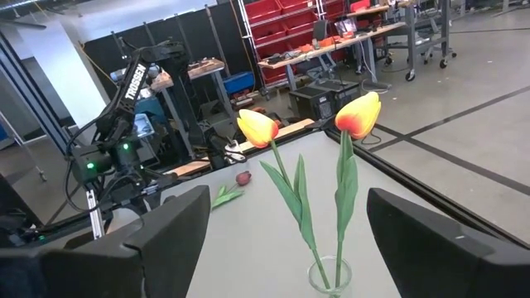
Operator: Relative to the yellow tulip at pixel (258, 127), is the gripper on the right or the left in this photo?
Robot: right
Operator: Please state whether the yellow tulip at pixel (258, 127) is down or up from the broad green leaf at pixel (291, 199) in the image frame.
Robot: up
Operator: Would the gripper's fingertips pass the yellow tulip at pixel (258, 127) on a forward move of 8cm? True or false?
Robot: false
